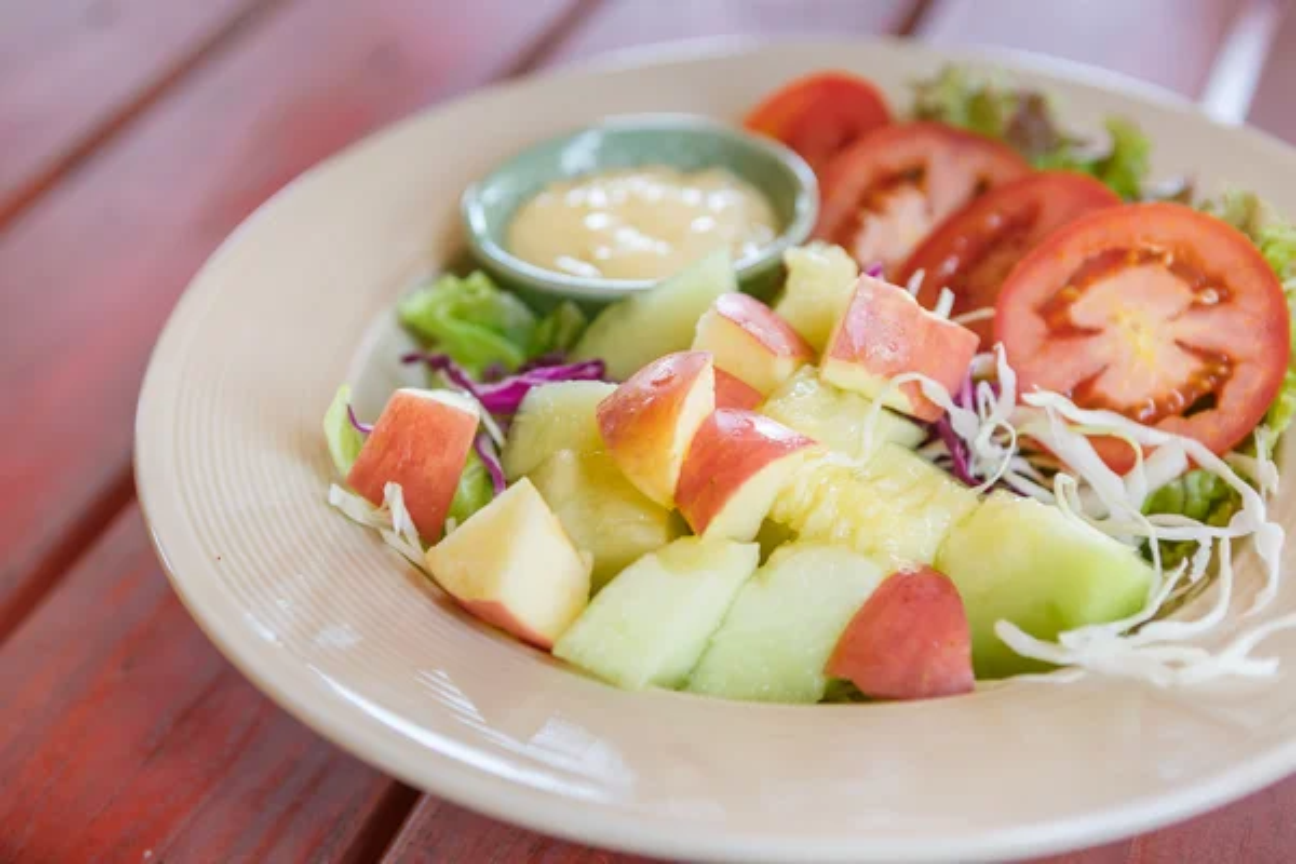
How wide is the tomato slice seen at (1150, 322), so I know how far to open the claw?
(1) 12.8 cm (2) 6.9 cm
(2) 6.9 cm

What is the distance between the camera and the tomato slice seen at (1150, 322)?
(1) 45.8 cm (2) 24.4 cm
(1) 45.8 cm

How far into the scene is the purple cabbage piece seen at (510, 385), counting from the camera?
(1) 68.0 cm (2) 47.4 cm
(2) 47.4 cm

